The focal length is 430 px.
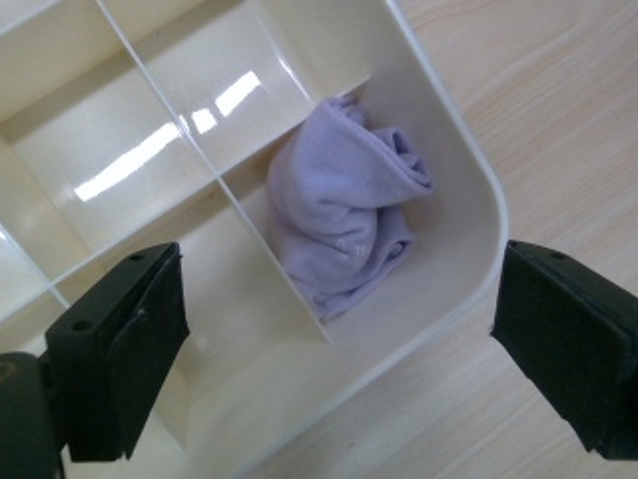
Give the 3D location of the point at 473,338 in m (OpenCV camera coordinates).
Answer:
(0.073, 0.047, 0.208)

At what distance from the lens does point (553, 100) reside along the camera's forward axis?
20.7cm

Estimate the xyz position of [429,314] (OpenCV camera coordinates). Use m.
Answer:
(0.030, 0.021, 0.121)

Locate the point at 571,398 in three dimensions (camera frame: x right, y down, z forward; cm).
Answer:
(4.4, 2.8, 7.7)

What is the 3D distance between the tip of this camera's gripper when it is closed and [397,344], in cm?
2.6

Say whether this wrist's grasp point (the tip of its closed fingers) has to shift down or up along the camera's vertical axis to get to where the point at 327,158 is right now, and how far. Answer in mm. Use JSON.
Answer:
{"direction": "up", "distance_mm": 32}

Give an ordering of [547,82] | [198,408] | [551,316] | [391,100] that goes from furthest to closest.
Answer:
[547,82], [198,408], [391,100], [551,316]

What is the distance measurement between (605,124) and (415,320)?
6.49 inches

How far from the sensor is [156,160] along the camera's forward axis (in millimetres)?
167

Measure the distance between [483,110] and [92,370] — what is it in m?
0.191

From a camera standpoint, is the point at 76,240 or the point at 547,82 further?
the point at 547,82

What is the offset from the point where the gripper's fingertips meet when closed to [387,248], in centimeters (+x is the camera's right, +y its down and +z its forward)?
(1.9, -0.4, 3.7)

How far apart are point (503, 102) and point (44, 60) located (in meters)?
0.185

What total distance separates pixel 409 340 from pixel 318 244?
49mm

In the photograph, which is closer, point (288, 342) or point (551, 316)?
point (551, 316)

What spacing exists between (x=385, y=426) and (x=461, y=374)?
0.044 m

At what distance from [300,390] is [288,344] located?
0.036 m

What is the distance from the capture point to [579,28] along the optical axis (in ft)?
0.680

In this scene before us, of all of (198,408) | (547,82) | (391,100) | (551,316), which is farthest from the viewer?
(547,82)

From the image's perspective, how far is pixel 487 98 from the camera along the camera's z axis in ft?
0.654

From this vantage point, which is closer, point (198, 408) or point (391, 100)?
point (391, 100)

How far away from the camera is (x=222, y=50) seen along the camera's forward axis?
6.67 inches

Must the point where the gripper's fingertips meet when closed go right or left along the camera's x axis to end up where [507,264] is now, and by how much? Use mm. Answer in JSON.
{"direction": "right", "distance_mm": 35}

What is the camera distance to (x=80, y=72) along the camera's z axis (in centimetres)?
15.6

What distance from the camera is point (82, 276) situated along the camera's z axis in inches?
5.28

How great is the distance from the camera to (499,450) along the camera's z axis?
0.217 metres

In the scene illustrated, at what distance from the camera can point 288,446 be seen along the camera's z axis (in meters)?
0.192
